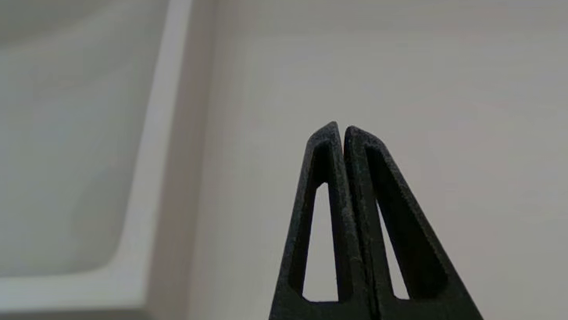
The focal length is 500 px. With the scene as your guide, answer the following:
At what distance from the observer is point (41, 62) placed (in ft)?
1.48

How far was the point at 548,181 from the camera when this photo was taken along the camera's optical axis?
11.59 inches

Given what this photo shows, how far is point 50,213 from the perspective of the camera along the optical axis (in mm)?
349

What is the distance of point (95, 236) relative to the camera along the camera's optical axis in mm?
328

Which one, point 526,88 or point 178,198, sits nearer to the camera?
point 178,198

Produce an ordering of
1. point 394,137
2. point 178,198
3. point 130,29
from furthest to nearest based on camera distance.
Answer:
point 130,29, point 394,137, point 178,198

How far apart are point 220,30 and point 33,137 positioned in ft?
0.55

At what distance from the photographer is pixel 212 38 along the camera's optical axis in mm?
377

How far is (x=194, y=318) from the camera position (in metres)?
0.26

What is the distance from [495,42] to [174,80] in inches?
9.39

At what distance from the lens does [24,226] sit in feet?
1.14

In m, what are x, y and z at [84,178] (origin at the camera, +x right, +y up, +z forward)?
(-0.139, -0.013, 0.356)

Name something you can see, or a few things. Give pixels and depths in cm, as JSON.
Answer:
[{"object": "tabletop", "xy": [512, 115], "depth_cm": 32.6}]

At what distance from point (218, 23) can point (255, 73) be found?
65 mm

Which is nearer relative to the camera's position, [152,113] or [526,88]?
[152,113]

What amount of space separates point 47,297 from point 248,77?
0.661ft

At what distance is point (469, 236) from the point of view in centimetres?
27.6

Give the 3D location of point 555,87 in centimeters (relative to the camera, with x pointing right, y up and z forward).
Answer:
(19.0, 5.1, 33.8)
